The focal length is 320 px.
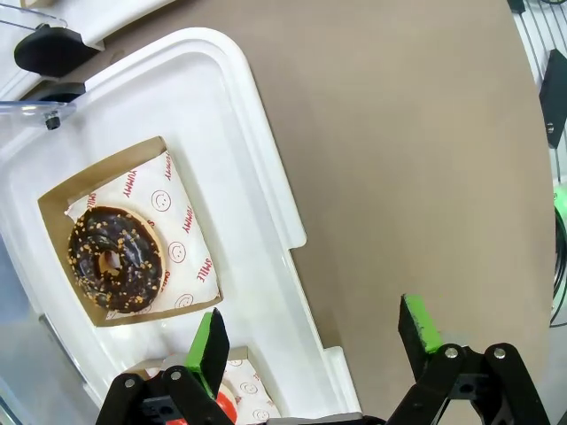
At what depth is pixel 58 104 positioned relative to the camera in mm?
195

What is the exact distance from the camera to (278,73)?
230 millimetres

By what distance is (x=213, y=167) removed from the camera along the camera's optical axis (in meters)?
0.235

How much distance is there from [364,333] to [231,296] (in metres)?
0.134

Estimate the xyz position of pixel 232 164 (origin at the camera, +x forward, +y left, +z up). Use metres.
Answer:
(0.234, 0.033, 0.041)

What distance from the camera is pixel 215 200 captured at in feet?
0.794

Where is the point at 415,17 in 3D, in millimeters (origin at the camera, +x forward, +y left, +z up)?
(225, -121, 178)

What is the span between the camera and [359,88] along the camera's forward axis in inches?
9.36

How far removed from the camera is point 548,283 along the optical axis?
0.956 feet

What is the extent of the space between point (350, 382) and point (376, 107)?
0.261 metres

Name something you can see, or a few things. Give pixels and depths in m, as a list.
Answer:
- brown table (416, 158): 0.255 m

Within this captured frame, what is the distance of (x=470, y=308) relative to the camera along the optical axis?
0.298 m

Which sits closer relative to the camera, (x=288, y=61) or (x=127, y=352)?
(x=288, y=61)

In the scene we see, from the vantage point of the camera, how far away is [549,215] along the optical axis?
0.907 feet

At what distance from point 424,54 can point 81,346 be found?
45.9 cm

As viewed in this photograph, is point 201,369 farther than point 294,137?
No

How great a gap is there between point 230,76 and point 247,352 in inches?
9.08

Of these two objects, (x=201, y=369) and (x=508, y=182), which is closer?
(x=201, y=369)
